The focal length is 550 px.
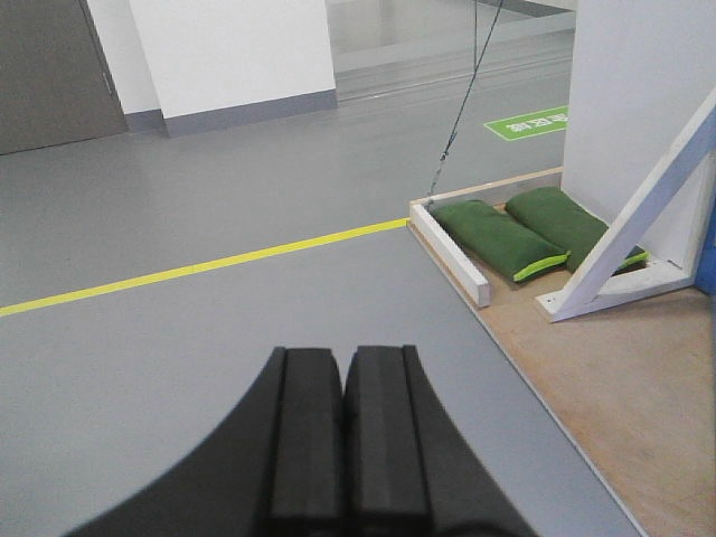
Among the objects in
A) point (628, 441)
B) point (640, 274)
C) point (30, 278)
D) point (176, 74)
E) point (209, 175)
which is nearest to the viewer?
point (628, 441)

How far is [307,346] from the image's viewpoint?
4.575ft

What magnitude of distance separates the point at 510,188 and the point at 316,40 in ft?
5.107

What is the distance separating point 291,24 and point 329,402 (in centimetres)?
303.0

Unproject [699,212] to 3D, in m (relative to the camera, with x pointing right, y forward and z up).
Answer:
(0.865, 1.354, 0.078)

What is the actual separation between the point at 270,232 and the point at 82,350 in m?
0.736

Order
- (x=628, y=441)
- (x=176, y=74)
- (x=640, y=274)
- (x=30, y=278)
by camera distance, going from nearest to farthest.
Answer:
(x=628, y=441), (x=640, y=274), (x=30, y=278), (x=176, y=74)

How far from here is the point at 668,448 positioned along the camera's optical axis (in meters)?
1.061

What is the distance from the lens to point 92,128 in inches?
124.38

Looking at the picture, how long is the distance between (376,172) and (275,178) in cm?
44.0

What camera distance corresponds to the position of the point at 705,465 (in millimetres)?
1020

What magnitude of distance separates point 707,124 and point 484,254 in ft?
2.050

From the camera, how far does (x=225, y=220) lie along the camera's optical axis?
213.5 centimetres

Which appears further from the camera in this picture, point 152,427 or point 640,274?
point 640,274

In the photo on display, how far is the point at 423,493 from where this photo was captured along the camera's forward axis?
0.283 ft

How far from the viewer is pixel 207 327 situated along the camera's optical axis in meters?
1.581

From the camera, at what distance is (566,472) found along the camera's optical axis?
3.486 ft

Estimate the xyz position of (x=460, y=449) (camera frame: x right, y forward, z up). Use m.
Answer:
(0.021, 0.098, -0.036)

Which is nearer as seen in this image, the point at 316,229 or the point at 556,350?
the point at 556,350

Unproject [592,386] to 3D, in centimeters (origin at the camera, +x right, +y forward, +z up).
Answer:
(54.0, 121.0, -30.9)

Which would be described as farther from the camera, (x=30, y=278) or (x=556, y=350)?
(x=30, y=278)

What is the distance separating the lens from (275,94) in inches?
120.02

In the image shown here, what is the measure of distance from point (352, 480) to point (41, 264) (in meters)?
2.219
